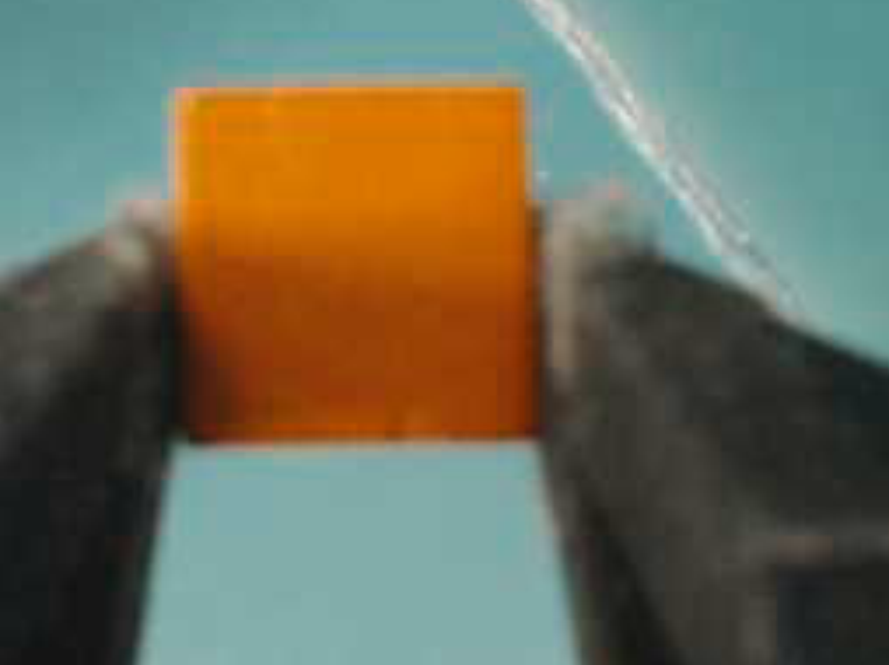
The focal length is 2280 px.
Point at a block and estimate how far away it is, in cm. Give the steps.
Location: (351, 215)
Edges: (352, 90), (359, 440)
Span in pixels = √((359 − 352)² + (440 − 90)²) = 350 px
True span ≈ 2.3 cm
Depth = focal length × true span ÷ span in pixels = 2280 × 2.3 ÷ 350 = 15.0 cm
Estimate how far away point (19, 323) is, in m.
0.12
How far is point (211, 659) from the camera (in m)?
0.31
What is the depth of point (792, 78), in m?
0.31
